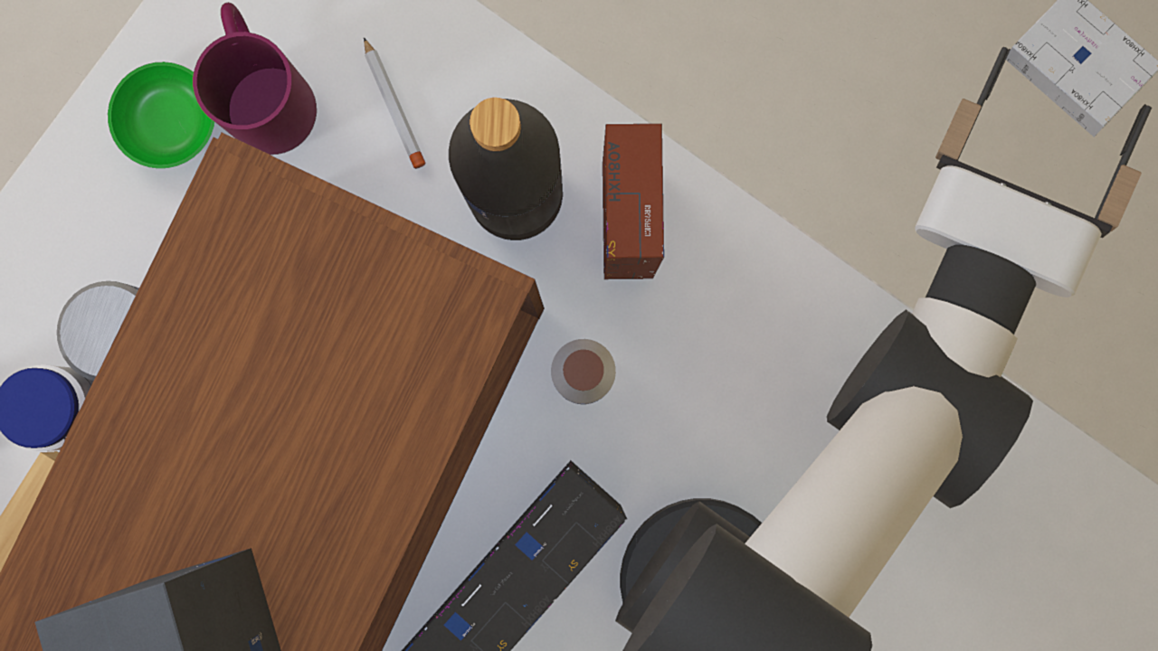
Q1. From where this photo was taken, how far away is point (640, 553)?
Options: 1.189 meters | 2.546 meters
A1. 1.189 meters

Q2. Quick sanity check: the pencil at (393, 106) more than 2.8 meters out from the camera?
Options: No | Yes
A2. No

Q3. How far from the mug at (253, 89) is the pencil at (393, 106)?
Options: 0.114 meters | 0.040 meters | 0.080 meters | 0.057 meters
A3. 0.114 meters

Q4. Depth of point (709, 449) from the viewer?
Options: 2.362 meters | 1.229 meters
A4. 1.229 meters

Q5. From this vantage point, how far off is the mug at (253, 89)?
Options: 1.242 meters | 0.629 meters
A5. 1.242 meters

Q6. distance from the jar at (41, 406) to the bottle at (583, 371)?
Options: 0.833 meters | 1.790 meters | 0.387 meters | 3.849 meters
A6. 0.387 meters

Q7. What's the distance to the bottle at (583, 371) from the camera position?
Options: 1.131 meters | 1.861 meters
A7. 1.131 meters

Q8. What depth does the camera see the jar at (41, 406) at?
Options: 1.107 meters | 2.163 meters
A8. 1.107 meters

